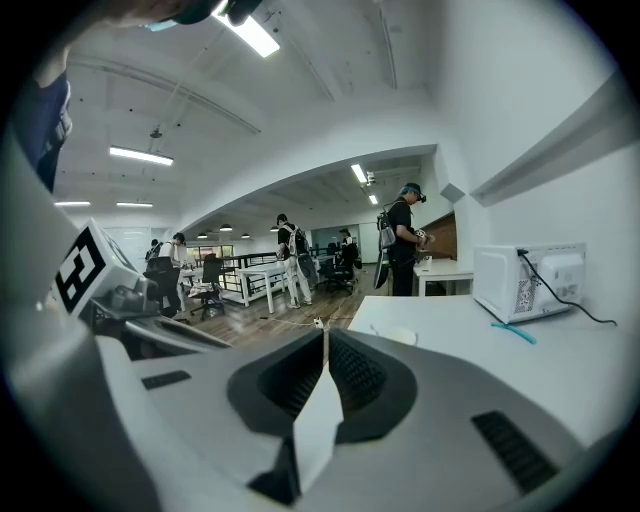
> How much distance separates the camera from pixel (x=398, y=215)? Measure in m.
Its depth is about 1.388 m.
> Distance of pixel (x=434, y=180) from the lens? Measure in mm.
The camera is 2223 mm from pixel (x=434, y=180).
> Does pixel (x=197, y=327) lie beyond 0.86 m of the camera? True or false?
True
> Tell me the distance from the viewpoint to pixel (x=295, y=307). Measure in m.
Maybe 2.571 m.
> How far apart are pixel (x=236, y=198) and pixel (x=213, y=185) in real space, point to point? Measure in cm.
Best guess: 119.7 cm.
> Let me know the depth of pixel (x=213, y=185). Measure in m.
Somewhere near 3.009 m.
